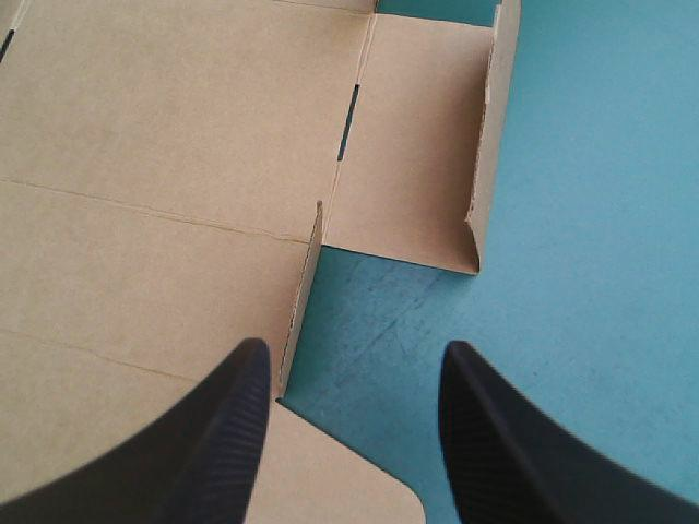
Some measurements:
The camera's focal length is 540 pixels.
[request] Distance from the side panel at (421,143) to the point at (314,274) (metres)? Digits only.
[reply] 0.116
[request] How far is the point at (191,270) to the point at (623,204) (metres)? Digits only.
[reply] 0.281
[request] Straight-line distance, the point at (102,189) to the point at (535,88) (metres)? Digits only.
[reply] 0.309
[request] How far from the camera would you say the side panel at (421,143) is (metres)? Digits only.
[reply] 0.369
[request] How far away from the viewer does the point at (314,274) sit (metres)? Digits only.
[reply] 0.350
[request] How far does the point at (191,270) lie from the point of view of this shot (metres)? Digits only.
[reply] 0.357
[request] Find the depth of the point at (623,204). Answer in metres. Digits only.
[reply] 0.346
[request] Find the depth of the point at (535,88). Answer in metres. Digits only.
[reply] 0.374
